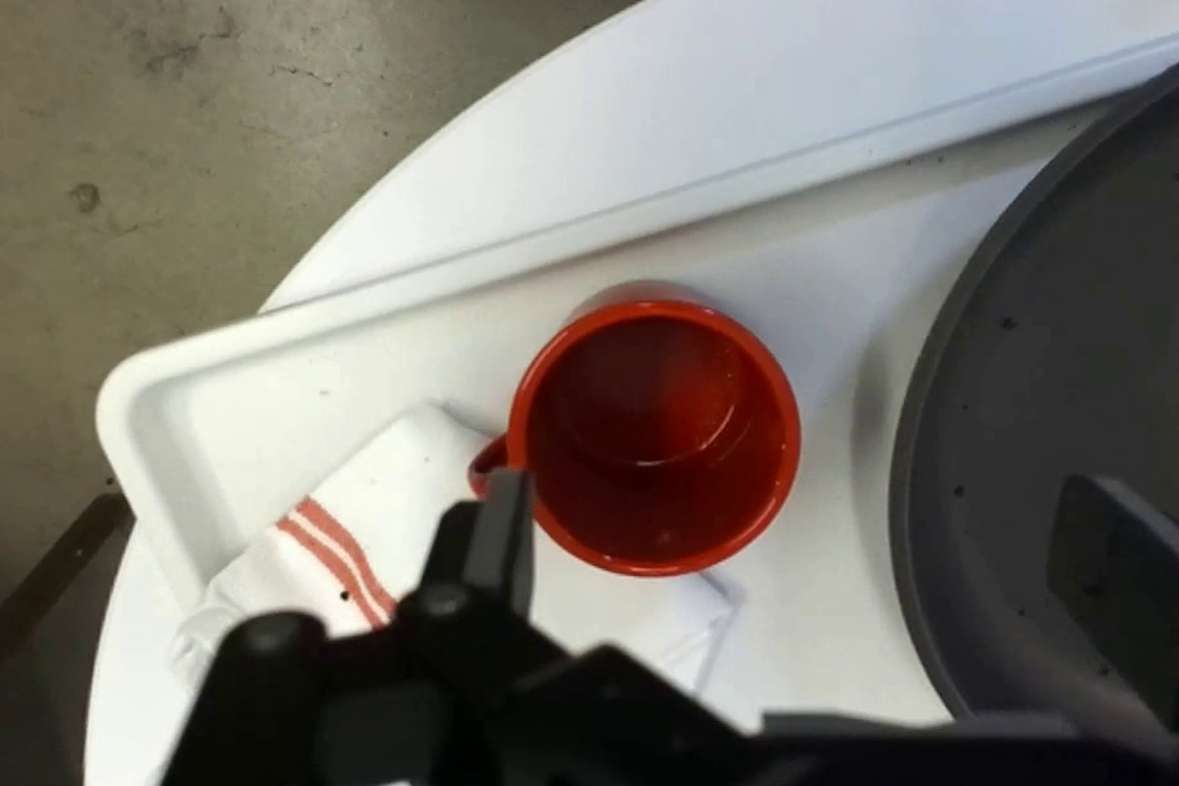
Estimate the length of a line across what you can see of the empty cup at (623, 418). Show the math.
Actual span ≈ 9.0 cm
Endpoints: (534, 359), (773, 518)
Span in pixels = sqrt((773 - 534)^2 + (518 - 359)^2) = 287 px
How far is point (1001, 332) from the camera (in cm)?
35.3
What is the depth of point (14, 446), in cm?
128.3
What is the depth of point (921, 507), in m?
0.36
